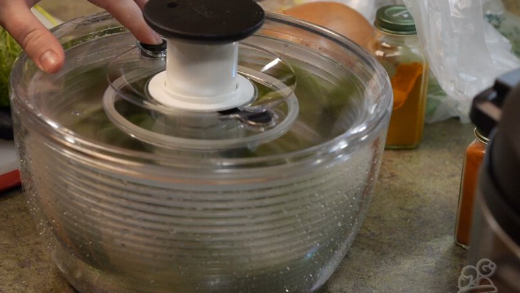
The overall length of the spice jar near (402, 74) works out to 12.1 centimeters.
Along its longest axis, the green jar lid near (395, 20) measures 3.6 centimeters.
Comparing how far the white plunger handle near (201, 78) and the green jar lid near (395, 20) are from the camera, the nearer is the white plunger handle.
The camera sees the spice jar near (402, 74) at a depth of 90.0 centimeters.
